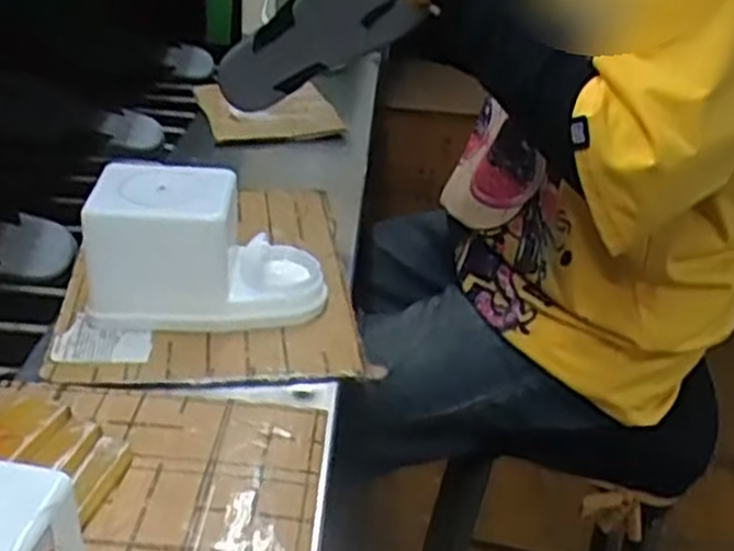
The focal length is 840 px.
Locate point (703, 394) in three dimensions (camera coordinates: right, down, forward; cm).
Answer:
(37.4, 13.2, 93.7)

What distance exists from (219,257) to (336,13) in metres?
0.37

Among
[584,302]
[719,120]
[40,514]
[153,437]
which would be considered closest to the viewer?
[40,514]

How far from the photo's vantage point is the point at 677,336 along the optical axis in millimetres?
839

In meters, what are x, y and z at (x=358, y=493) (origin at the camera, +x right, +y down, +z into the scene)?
(-0.016, 0.392, 1.519)

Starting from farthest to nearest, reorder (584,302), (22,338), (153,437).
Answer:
(584,302), (22,338), (153,437)

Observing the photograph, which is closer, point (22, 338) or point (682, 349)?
point (22, 338)

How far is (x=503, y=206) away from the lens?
0.86 m

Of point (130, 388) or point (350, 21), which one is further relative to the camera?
point (350, 21)

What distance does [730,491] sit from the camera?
5.604ft

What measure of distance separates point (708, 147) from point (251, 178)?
0.64m

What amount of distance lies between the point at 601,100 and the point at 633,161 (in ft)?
0.18

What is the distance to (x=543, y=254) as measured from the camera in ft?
2.75

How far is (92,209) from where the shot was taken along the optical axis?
637 mm

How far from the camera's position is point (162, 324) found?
67.9cm

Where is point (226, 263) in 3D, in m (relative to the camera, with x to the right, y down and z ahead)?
(-0.111, -0.009, 0.665)

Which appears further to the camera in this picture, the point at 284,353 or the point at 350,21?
the point at 350,21

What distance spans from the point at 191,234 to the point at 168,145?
537 mm

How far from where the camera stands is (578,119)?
0.63 m

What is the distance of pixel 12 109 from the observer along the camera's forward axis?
1.09 metres

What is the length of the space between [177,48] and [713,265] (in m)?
0.91

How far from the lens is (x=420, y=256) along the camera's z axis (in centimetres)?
106.4

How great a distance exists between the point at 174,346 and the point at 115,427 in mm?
111
